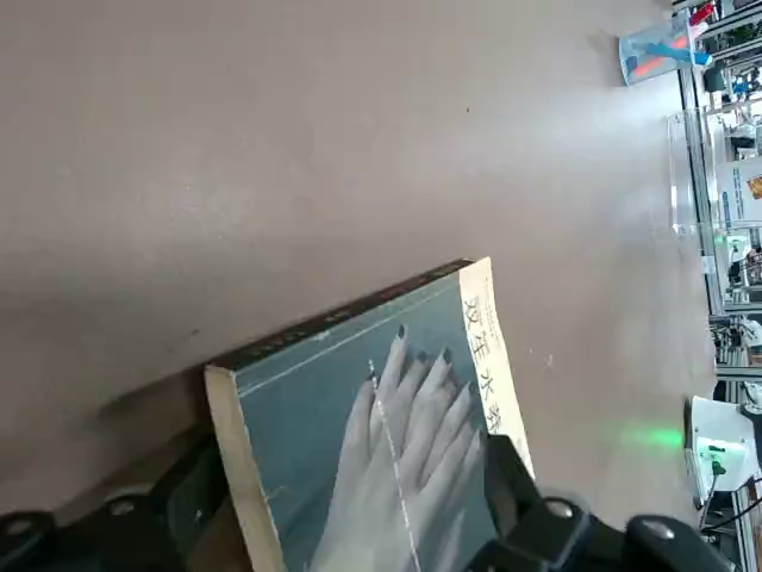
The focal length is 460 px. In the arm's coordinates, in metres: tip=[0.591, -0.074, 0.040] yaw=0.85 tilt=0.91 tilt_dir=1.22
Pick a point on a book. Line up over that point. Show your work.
Book: pixel (381, 417)
Where the gripper would land: (335, 439)
Offset right in the picture ≈ 0.029 m
Offset up in the picture ≈ 0.004 m
Picture right, in the arm's axes = (cos(yaw), sin(yaw)) = (cos(0.85), sin(0.85)) = (0.660, 0.751)
Picture up, in the arm's axes = (-sin(yaw), cos(yaw)) = (-0.751, 0.660)
Move = offset right · picture right + offset up · picture up = 0.029 · (0.660, 0.751) + 0.004 · (-0.751, 0.660) = (0.016, 0.024) m
New position = tip + move = (0.591, -0.074) + (0.016, 0.024) = (0.607, -0.050) m
Length of the move = √(0.016² + 0.024²) = 0.029 m
Lined up to begin with (within 0.02 m)? 0.029 ≥ 0.02, so no
